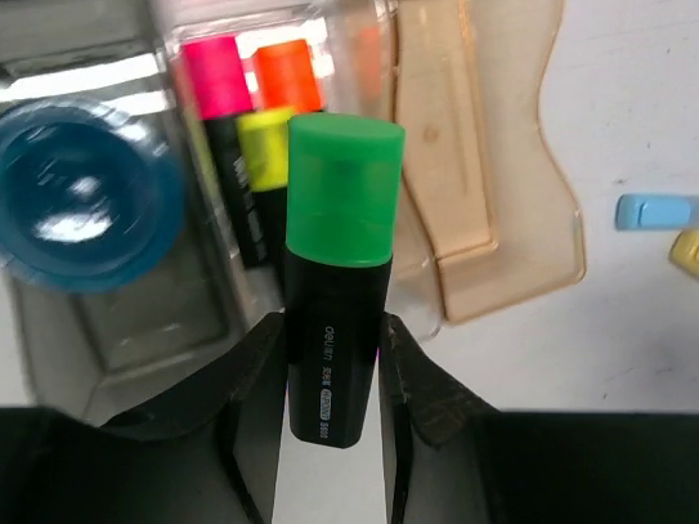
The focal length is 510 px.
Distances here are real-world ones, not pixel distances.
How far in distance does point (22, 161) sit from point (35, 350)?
11.7 centimetres

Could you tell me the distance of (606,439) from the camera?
0.033 m

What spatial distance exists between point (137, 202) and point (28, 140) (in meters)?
0.036

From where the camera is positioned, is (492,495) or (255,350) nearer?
(492,495)

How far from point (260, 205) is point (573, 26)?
0.210 m

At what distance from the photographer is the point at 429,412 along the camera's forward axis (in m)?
0.077

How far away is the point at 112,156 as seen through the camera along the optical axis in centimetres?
16.4

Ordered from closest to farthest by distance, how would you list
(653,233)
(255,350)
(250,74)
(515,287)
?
(255,350) → (250,74) → (515,287) → (653,233)

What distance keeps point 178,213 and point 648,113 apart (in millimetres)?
298

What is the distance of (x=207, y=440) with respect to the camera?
0.215 ft

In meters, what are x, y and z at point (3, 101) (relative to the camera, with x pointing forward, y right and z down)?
(0.211, -0.145, -0.067)

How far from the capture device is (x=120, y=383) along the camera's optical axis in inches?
9.83

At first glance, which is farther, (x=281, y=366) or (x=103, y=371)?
(x=103, y=371)

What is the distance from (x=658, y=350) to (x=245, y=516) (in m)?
0.373

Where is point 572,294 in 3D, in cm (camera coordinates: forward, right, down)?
(33.0, 14.6, 2.1)

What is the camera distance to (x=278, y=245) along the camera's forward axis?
0.796ft

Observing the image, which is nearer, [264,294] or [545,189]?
[264,294]

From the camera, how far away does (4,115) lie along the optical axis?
15.4 centimetres

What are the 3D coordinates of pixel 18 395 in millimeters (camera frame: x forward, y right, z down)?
(236, -157, 63)

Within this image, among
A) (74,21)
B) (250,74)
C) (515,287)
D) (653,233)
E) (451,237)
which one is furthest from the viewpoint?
(653,233)

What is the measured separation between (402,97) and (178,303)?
15.6 cm

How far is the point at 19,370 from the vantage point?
0.235 meters

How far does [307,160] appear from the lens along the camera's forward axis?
11.2cm
